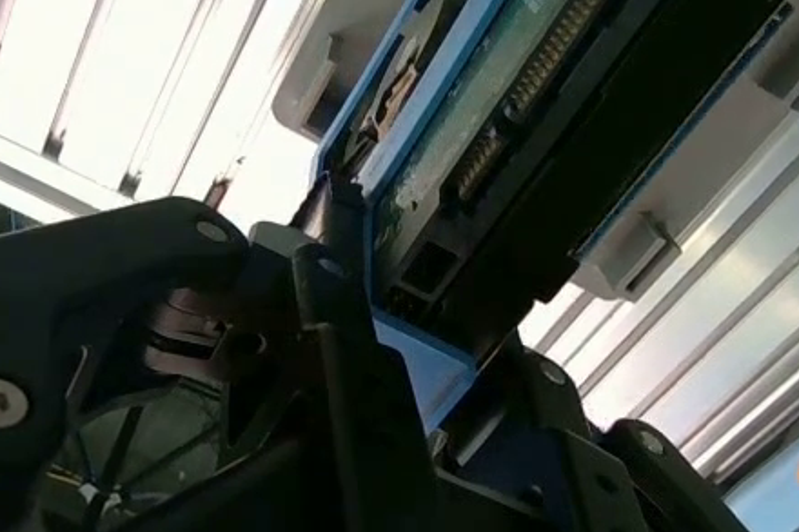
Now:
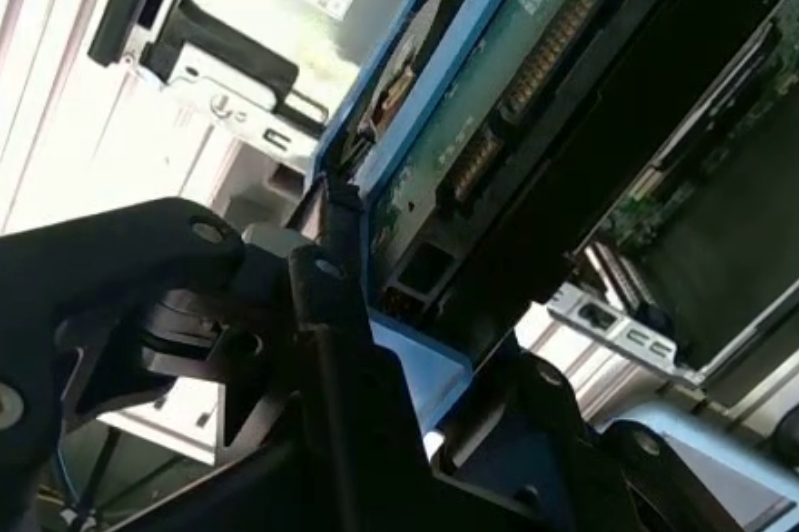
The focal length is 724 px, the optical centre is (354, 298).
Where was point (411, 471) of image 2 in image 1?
on the gripper
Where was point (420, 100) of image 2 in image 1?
moved
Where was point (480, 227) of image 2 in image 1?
moved
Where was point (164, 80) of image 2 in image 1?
out of view
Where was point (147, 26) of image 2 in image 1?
out of view
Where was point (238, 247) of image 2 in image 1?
on the gripper
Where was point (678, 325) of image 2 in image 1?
out of view
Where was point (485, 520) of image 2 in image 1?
on the gripper
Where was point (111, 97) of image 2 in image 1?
out of view
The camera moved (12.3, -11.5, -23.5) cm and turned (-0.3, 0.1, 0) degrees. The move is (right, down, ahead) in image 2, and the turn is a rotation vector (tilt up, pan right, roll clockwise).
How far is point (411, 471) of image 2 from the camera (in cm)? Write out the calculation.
Match in image 1: it moves with the camera, so can't triangulate
Depth by eye ~ 8.0 cm
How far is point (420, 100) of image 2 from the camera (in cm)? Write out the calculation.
Match in image 1: it moved, so can't triangulate
Depth by eye ~ 14.8 cm
